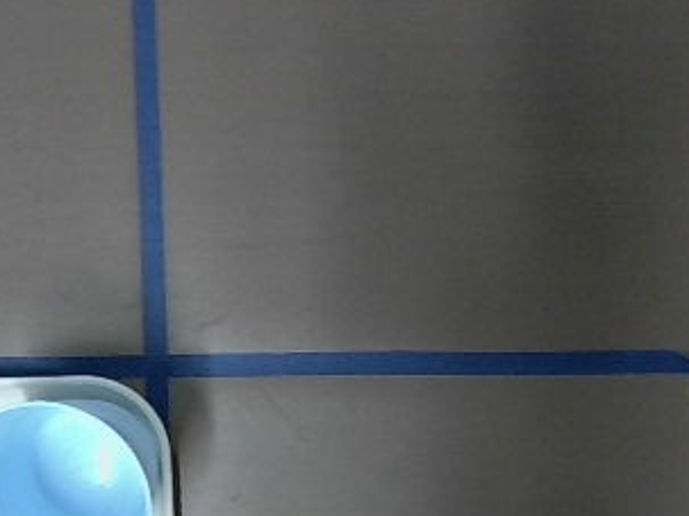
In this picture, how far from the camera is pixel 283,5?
17.4 in
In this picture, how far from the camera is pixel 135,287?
17.4 in
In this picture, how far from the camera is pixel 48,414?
17.1 in
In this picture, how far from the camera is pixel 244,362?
17.5 in
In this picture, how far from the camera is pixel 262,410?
17.5 in
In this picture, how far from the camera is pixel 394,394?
17.5 in
